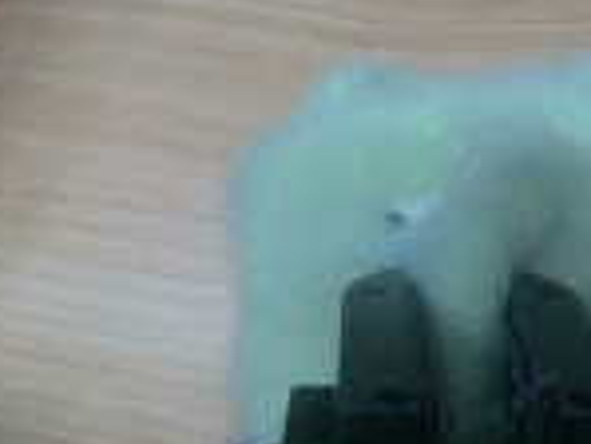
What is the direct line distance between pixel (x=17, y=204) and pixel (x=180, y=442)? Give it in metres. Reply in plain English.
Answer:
About 0.100m.
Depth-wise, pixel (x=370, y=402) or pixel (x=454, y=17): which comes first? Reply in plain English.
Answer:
Pixel (x=370, y=402) is in front.
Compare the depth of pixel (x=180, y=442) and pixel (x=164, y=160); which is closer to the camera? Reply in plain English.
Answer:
Pixel (x=180, y=442) is closer to the camera.
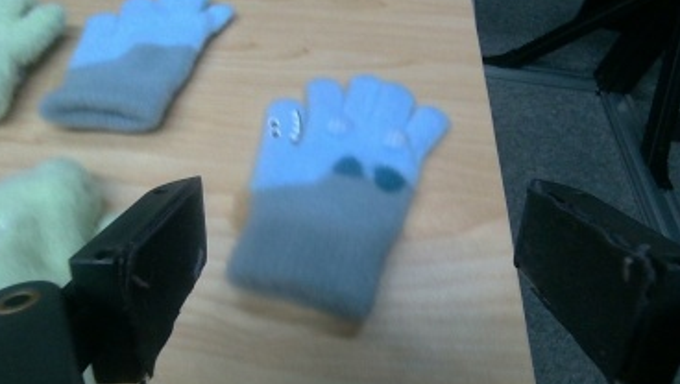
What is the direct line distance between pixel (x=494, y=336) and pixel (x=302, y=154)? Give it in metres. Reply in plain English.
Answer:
About 0.108m.
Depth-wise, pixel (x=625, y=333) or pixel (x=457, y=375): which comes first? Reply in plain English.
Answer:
Pixel (x=625, y=333) is in front.
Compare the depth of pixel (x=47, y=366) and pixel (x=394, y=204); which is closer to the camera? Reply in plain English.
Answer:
Pixel (x=47, y=366) is closer to the camera.
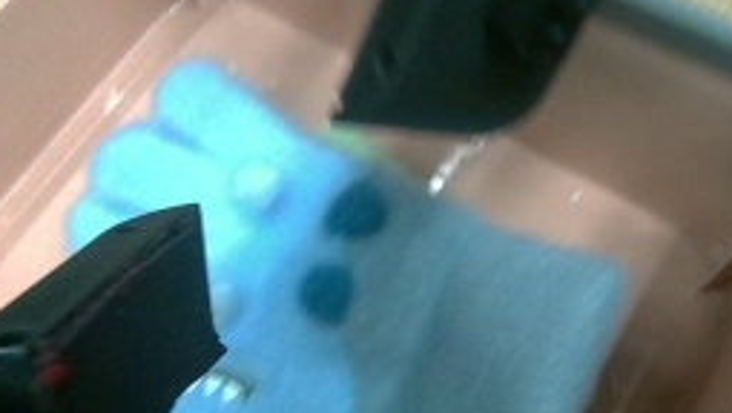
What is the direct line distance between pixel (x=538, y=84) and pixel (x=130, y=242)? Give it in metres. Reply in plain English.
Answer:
About 0.052m.
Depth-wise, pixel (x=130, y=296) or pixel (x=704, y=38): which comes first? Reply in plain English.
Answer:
Pixel (x=130, y=296) is in front.
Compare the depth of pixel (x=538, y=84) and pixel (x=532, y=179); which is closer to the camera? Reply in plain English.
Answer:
Pixel (x=538, y=84) is closer to the camera.
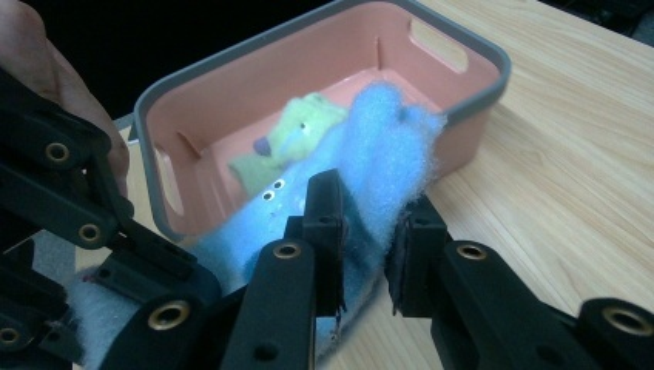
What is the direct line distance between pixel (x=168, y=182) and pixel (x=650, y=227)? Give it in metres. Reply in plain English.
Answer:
About 0.369m.
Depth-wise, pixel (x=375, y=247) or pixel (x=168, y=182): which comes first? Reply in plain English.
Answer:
Pixel (x=375, y=247) is in front.
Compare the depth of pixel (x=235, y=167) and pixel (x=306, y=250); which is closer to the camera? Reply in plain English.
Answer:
Pixel (x=306, y=250) is closer to the camera.
